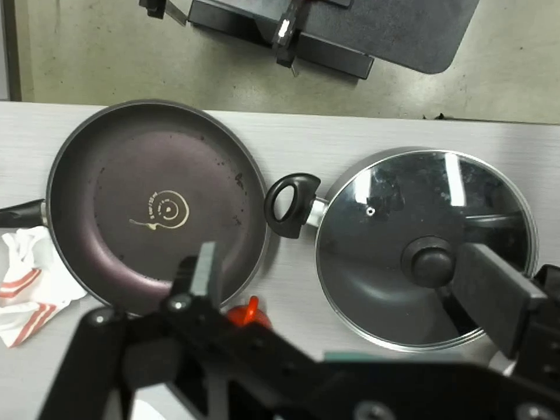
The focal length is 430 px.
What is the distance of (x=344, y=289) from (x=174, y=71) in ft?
3.679

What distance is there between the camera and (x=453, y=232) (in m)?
0.571

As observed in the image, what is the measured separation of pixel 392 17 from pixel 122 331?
0.541 meters

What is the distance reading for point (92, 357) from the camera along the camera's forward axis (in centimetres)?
8.9

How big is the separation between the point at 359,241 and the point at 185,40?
1107 millimetres

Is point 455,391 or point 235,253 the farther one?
point 235,253

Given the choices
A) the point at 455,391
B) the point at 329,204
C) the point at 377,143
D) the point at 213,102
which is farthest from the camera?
the point at 213,102

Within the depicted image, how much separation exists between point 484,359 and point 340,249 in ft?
0.935

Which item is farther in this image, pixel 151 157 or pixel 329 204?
pixel 151 157

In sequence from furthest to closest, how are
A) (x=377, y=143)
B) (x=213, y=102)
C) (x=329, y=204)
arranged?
(x=213, y=102) → (x=377, y=143) → (x=329, y=204)

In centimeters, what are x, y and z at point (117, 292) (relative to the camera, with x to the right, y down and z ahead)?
(-23.8, 12.1, 61.3)

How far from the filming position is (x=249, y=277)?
0.594m

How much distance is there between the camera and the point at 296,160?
1.965 feet

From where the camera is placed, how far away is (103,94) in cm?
144.8

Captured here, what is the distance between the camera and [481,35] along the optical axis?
1382 millimetres

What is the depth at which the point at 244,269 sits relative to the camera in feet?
2.024

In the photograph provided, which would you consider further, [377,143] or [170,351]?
[377,143]

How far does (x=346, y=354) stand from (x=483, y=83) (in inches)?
44.19

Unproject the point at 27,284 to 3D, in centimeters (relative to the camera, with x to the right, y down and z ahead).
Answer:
(-39.5, 11.7, 64.6)

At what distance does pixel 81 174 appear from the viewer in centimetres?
58.4

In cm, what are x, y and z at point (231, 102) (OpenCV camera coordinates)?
(-16.8, -36.9, 145.8)

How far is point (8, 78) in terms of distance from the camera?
54.03 inches

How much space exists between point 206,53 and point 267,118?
0.955 metres
